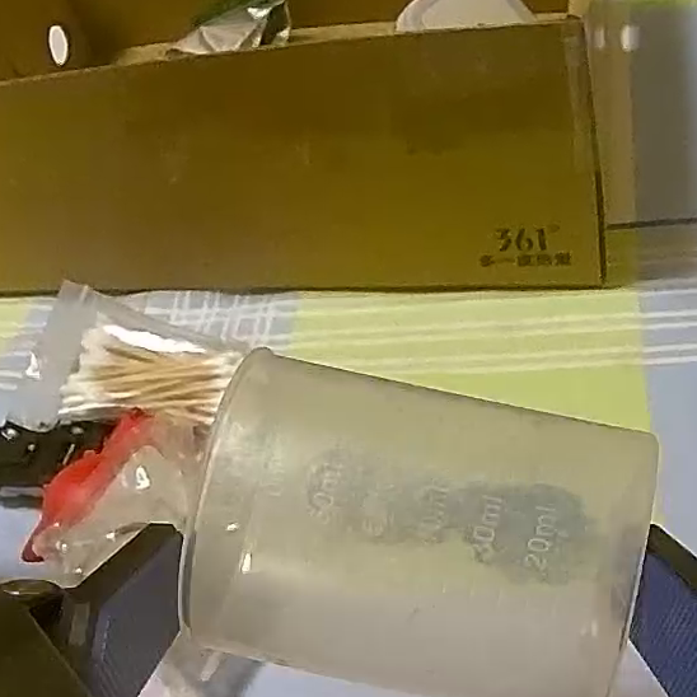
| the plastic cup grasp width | 1.7 inches |
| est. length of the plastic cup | 2.4 inches |
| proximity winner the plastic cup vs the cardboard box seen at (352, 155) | the plastic cup |
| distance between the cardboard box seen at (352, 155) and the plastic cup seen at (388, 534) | 9.3 inches |
